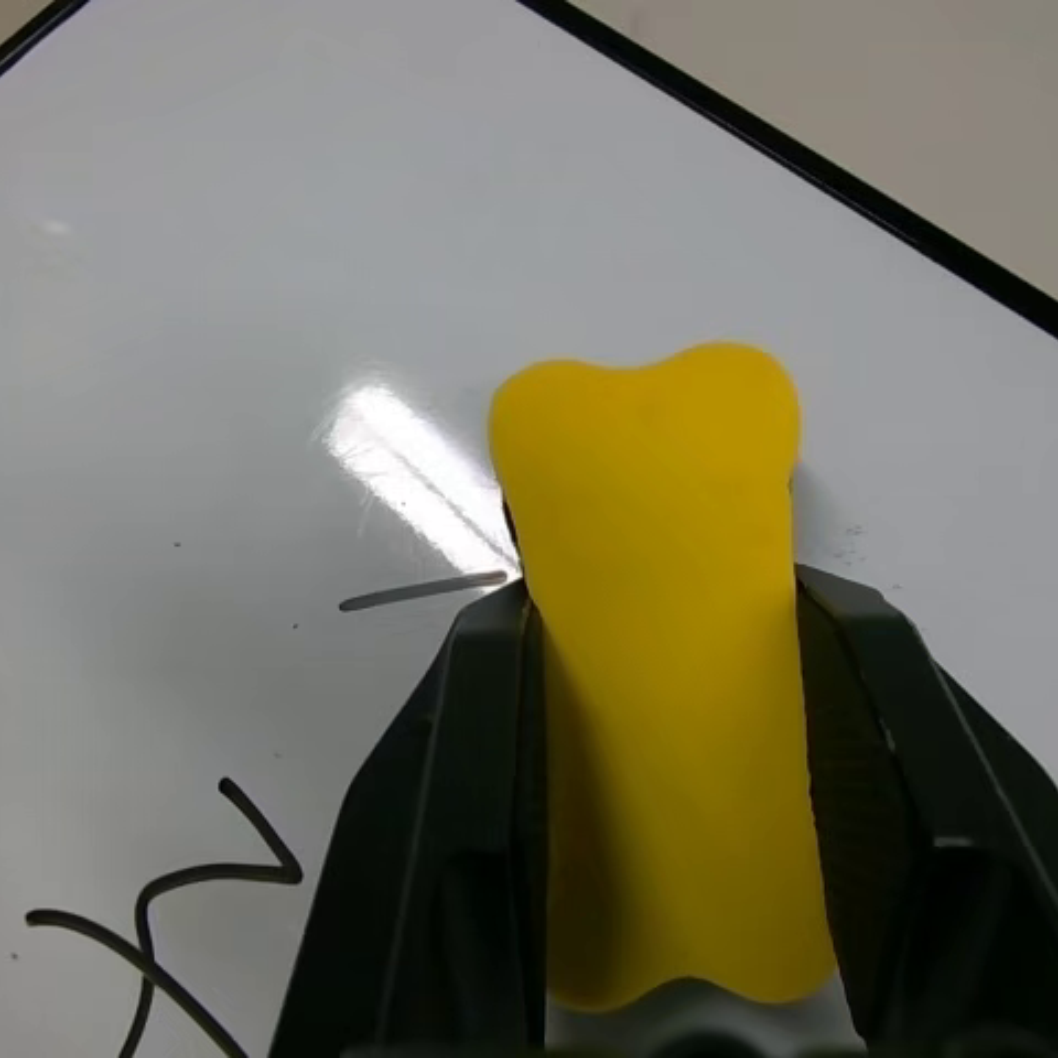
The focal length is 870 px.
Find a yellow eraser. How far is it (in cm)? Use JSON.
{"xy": [642, 474], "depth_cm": 9.4}
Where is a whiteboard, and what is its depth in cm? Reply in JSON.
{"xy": [84, 468], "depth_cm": 12.9}
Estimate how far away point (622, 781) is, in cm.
8.8
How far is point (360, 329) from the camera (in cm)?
12.9
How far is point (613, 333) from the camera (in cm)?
12.4
